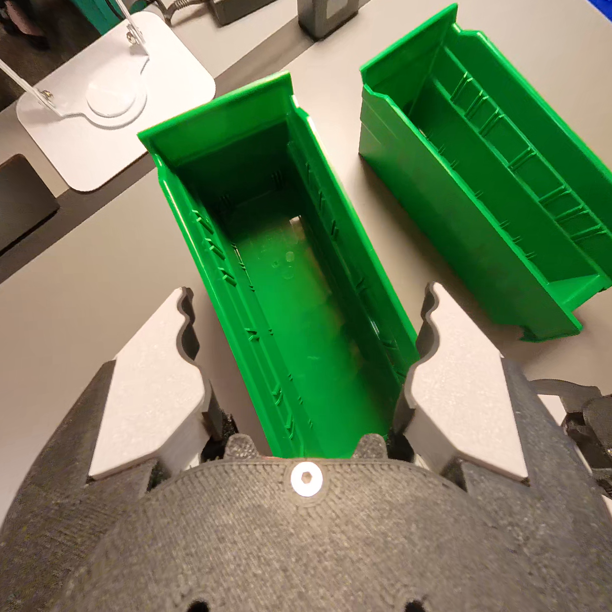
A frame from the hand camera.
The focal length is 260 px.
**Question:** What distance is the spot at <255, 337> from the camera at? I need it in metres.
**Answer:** 0.189 m

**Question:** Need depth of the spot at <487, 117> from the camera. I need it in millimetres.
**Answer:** 250 mm

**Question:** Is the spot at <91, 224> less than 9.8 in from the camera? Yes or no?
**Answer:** no

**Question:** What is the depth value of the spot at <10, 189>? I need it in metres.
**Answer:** 0.325 m

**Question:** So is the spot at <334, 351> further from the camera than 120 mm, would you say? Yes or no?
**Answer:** yes

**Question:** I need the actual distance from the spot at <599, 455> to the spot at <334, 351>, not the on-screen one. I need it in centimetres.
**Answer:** 19.9 cm

